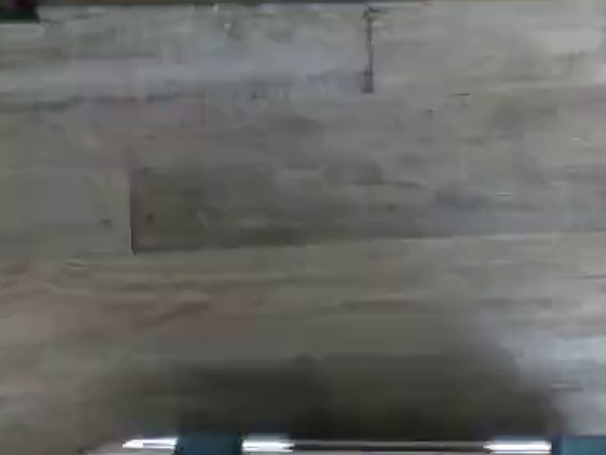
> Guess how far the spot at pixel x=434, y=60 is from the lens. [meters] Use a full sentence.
The estimated depth of the spot at pixel x=434, y=60 from the camera is 1.000 m.
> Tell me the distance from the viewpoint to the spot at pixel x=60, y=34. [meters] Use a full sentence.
Seen from the camera, the spot at pixel x=60, y=34 lies at a depth of 1.018 m.
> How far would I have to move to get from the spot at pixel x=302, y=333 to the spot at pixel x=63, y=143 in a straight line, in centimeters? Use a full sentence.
The distance separating the spot at pixel x=302, y=333 and the spot at pixel x=63, y=143 is roughly 29.5 cm.
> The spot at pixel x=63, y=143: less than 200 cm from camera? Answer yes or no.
Yes
